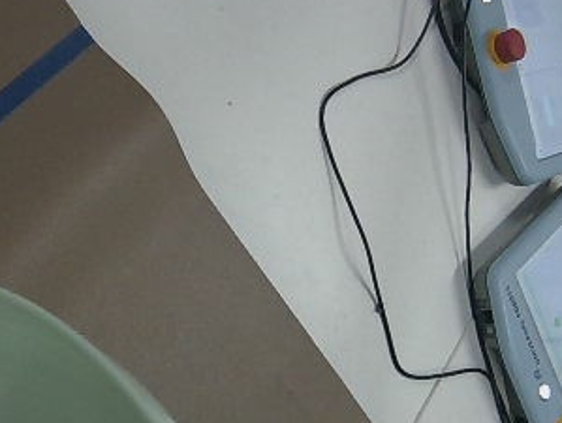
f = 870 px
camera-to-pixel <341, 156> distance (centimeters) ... 70
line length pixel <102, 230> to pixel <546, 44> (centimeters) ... 60
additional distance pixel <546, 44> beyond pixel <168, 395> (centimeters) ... 45
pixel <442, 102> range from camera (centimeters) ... 80
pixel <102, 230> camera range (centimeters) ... 41
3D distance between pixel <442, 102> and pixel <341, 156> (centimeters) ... 15
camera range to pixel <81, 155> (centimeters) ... 41
